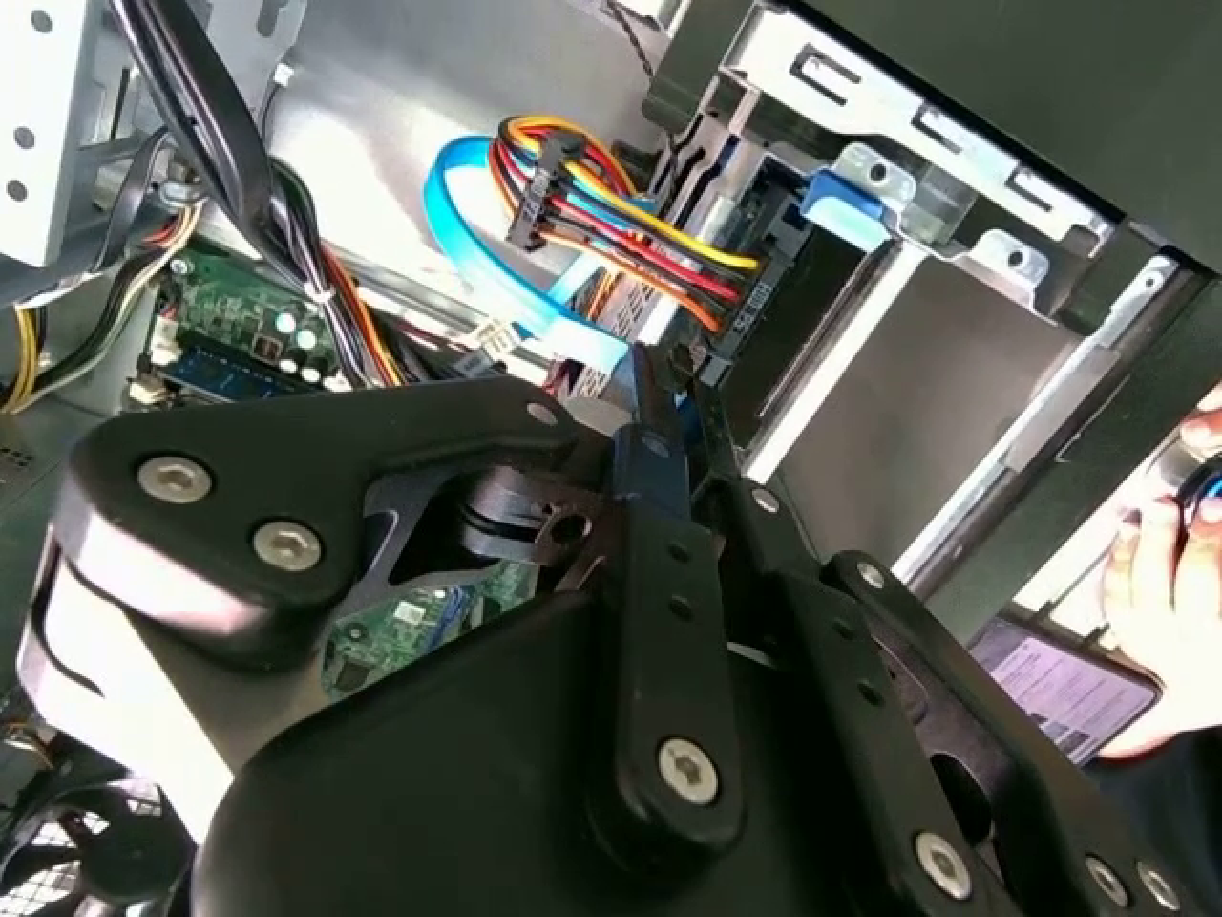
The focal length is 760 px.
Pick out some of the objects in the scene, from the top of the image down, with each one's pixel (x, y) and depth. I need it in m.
1. black cable bundle: [203, 109]; 0.167 m
2. multicolored power cable: [592, 211]; 0.153 m
3. blue flat cable: [575, 277]; 0.252 m
4. green circuit board: [218, 302]; 0.297 m
5. black cable bundle: [92, 344]; 0.297 m
6. black cable bundle: [409, 360]; 0.257 m
7. green circuit board: [365, 646]; 0.385 m
8. smartphone: [1072, 688]; 0.430 m
9. black computer fan: [125, 851]; 0.305 m

